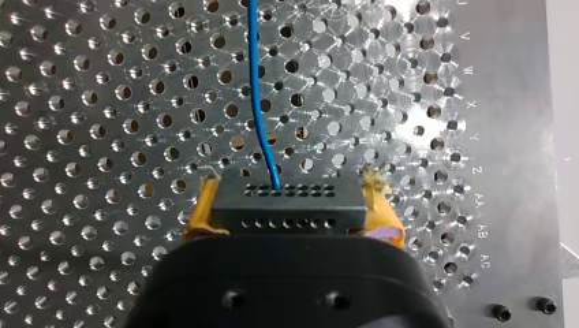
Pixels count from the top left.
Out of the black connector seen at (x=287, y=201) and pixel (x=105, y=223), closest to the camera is the black connector seen at (x=287, y=201).
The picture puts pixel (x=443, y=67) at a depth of 24.9 cm.
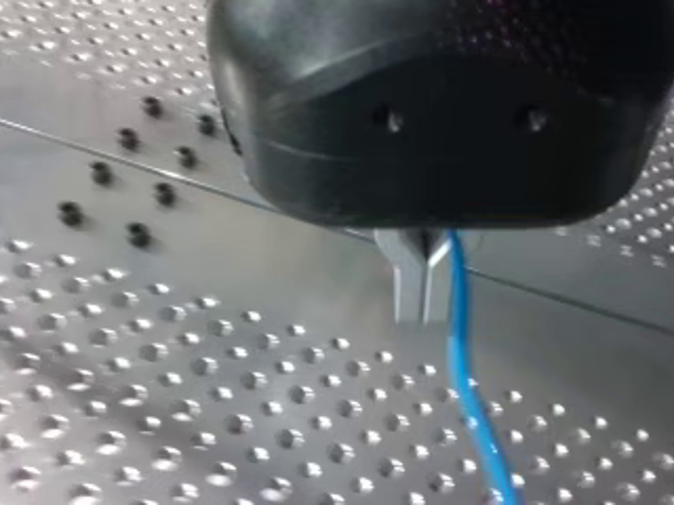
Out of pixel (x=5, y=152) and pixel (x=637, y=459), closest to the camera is pixel (x=637, y=459).
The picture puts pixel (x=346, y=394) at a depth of 26.2 cm.
